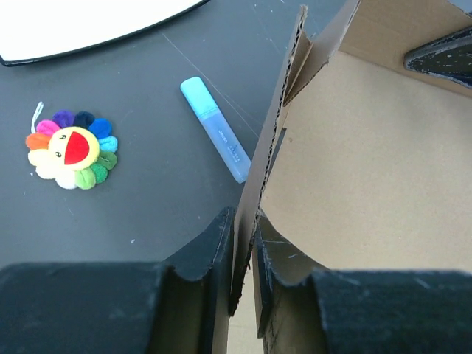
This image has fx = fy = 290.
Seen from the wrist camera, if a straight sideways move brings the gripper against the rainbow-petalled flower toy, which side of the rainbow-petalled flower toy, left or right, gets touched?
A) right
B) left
A

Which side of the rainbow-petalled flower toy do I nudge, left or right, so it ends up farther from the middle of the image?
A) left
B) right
B

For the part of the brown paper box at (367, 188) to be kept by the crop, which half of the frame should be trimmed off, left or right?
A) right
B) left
B

